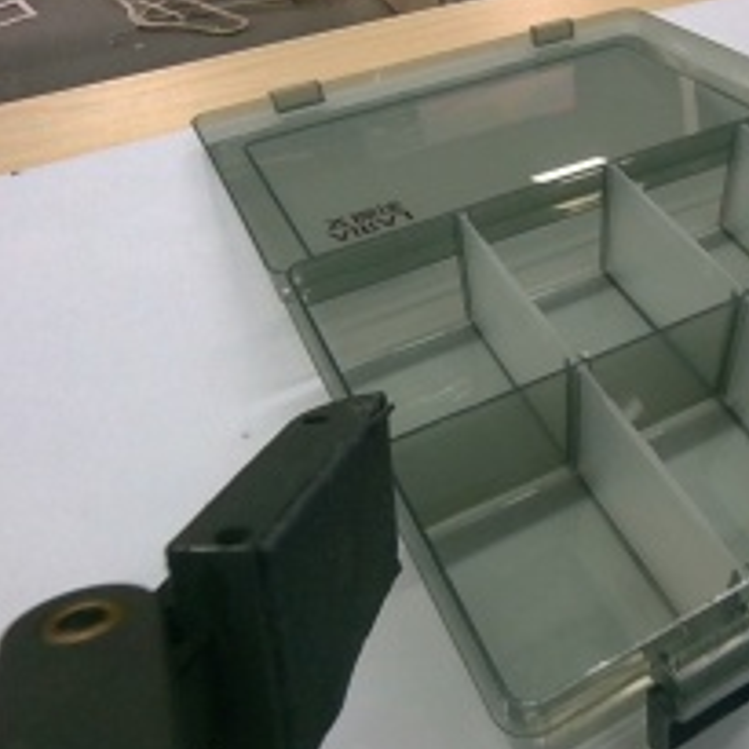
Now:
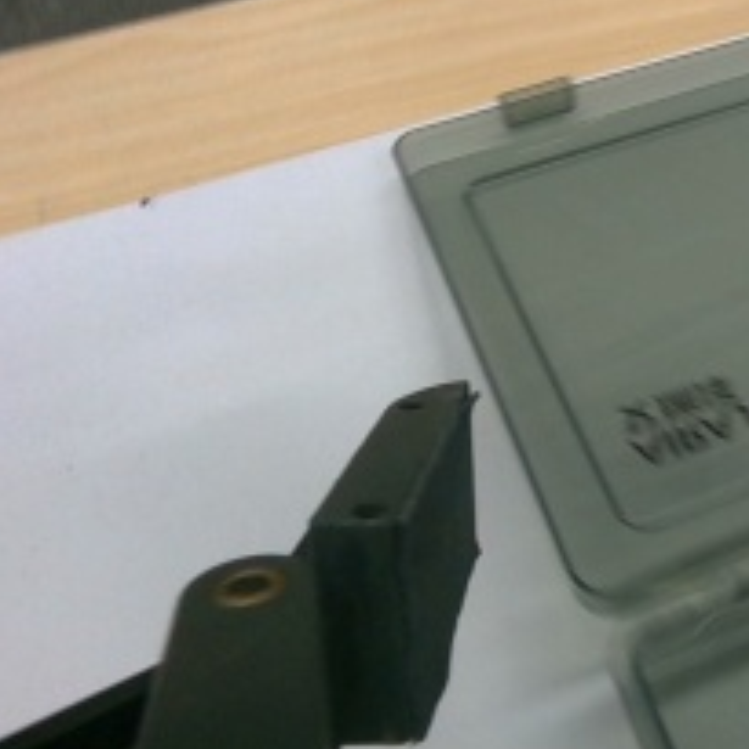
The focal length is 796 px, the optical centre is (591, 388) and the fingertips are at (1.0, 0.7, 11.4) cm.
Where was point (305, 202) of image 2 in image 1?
[131, 163]
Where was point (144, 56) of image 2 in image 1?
[24, 116]
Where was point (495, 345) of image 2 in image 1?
[252, 211]
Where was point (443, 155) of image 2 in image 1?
[232, 132]
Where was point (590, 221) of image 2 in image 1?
[327, 151]
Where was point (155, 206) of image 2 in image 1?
[21, 175]
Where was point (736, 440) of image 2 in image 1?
[396, 225]
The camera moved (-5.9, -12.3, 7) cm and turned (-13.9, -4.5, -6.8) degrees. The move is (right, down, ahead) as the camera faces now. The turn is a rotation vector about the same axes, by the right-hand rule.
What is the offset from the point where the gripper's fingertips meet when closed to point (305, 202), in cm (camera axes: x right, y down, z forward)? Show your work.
Same point in image 1: (131, 163)
Lens distortion: small
Corrected for the turn = (131, 163) rotated by (13.9, 4.5, 6.8) degrees = (208, -106)
Shift in y = -106 - 202 = -308 px
Pixels from centre = -106 - 388 = -494 px
Depth = (focal length * move down - pixels from centre * move ahead) / shift = (796 * (-12.3) - (-494) * 7) / (-308) = (-9790.8 - (-3458)) / (-308) = -6332.8 / (-308) = 20.6 cm
Right of the camera = (x - centre x) * depth / focal length = (305 - 591) * 20.6 / 796 = -7.4 cm
Down from the camera = (y - centre y) * depth / focal length = (202 - 388) * 20.6 / 796 = -4.8 cm
From the fingertips = (right, down, depth) - fingertips = (-7.4, -4.8, 20.6) - (1.0, 0.7, 11.4) = (-8.4, -5.5, 9.2) cm
If I closed now, would that point be between the fingertips? no
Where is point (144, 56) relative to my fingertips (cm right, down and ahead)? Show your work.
Same point in image 1: (24, 116)
Lens distortion: small
Corrected for the turn = (24, 116) rotated by (13.9, 4.5, 6.8) degrees = (97, -172)
Shift in y = -172 - 56 = -228 px
Pixels from centre = -172 - 388 = -560 px
Depth = (focal length * move down - pixels from centre * move ahead) / shift = (796 * (-12.3) - (-560) * 7) / (-228) = (-9790.8 - (-3920)) / (-228) = -5870.8 / (-228) = 25.7 cm
Right of the camera ≈ -14.6 cm
Down from the camera ≈ -10.8 cm
From the fingertips = (right, down, depth) - fingertips = (-14.6, -10.8, 25.7) - (1.0, 0.7, 11.4) = (-15.6, -11.5, 14.3) cm
If I closed now, would that point be between the fingertips? no
